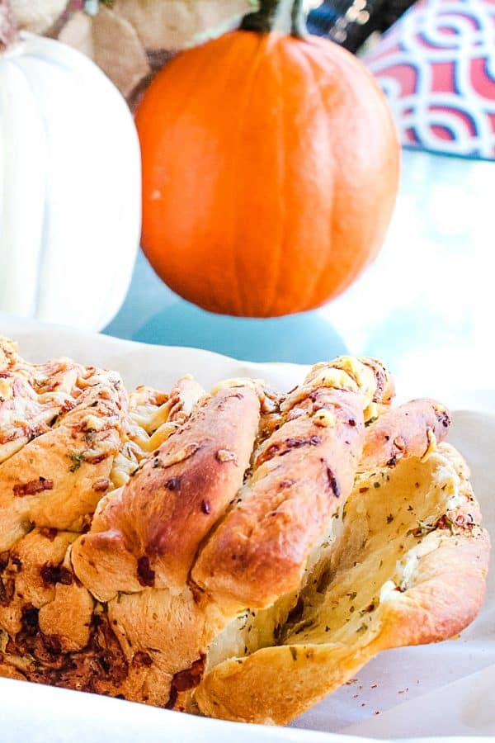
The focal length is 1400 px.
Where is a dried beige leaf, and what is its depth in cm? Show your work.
Location: (109, 46)
Opposite edges: (74, 14), (144, 77)
Size in the image = √((144 - 74)² + (77 - 14)²) = 94 px
True size ≈ 5.0 cm
Depth = focal length × true size / size in the image = 1400 × 5.0 / 94 = 74.5 cm
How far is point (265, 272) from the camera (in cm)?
63.1
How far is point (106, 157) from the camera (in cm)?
60.7
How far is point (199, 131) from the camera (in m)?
0.627
